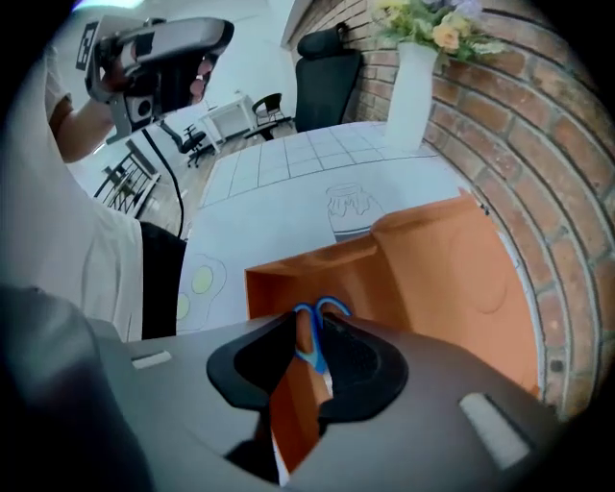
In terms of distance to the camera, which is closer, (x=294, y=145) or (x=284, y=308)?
(x=284, y=308)

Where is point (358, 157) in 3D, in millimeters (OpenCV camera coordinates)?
(108, -184, 274)

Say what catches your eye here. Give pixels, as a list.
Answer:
- box [432, 278]
- blue-handled scissors [323, 309]

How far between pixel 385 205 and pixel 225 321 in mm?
276

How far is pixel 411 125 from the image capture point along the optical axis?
0.222m

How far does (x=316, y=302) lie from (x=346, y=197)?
0.531 ft

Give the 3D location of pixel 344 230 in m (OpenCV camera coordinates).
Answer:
(0.049, -0.018, 0.193)

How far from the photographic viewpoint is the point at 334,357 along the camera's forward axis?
0.298 feet

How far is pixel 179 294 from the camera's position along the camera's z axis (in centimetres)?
17.4

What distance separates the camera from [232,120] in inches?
80.24

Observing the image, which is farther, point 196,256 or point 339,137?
point 339,137

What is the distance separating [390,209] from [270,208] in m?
0.189

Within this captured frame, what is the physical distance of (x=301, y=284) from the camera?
16.5 centimetres

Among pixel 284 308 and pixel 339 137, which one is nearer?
pixel 284 308

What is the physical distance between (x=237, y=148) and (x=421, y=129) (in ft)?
8.336

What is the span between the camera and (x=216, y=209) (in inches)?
9.74

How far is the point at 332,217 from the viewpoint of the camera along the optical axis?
8.07 inches

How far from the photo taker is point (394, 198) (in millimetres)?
210
